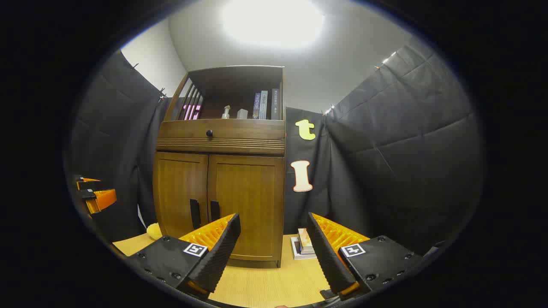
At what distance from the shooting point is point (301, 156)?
127.2cm

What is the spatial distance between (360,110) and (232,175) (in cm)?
100.6

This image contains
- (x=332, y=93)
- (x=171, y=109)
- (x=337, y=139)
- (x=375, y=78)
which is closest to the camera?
(x=171, y=109)

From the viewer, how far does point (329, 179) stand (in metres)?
1.174

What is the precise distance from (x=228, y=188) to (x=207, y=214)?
0.150m

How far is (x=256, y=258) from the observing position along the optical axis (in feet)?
1.355

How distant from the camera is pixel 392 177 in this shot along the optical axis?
54.2cm

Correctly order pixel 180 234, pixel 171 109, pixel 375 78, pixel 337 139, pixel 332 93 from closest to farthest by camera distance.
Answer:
pixel 180 234 → pixel 171 109 → pixel 375 78 → pixel 337 139 → pixel 332 93

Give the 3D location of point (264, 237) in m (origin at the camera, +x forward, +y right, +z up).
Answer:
(0.431, -0.039, -0.341)

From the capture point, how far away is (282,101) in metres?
0.579

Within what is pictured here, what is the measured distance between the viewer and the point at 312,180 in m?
1.222

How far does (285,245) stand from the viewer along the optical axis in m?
0.717

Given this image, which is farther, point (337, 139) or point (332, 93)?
point (332, 93)

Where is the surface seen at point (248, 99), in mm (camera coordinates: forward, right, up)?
(901, -193, 477)

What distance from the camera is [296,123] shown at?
1.410 metres

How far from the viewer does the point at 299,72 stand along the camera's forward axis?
156.4 cm

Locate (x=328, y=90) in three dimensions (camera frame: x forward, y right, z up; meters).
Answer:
(1.599, 0.739, 1.048)

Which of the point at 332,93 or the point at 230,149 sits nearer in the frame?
the point at 230,149

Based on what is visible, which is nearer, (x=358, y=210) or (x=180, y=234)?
(x=180, y=234)

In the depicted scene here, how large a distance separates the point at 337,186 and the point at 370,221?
0.456 metres

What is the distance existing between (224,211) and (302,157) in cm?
97.2

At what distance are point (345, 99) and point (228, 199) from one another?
1.277 metres

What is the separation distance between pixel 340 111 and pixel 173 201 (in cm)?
143.5
